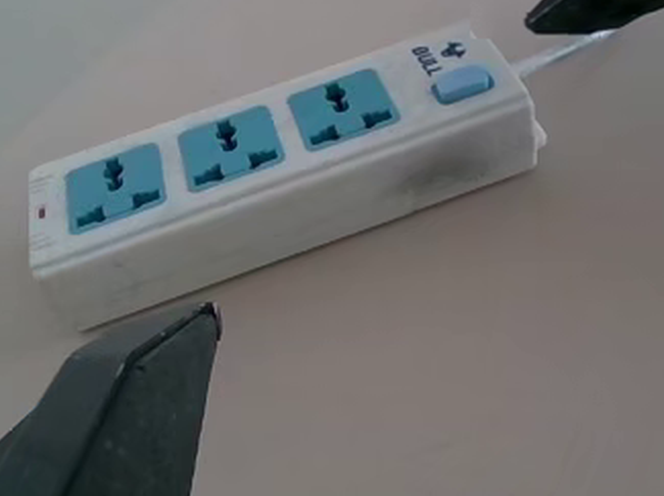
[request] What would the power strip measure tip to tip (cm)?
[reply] 17.3
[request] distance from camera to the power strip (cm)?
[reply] 26.8
